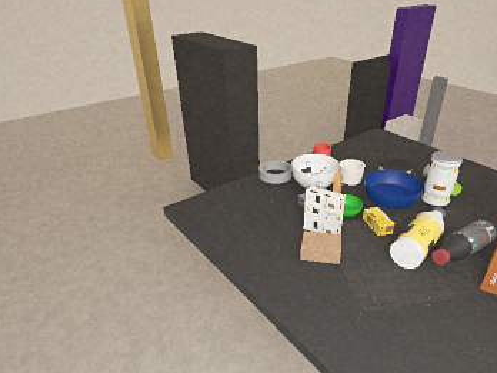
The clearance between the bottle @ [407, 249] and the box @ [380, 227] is 3.0 cm.
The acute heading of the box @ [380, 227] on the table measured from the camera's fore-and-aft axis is 13°.
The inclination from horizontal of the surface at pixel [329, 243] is 2°.
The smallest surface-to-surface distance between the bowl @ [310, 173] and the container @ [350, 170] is 1.4 cm.
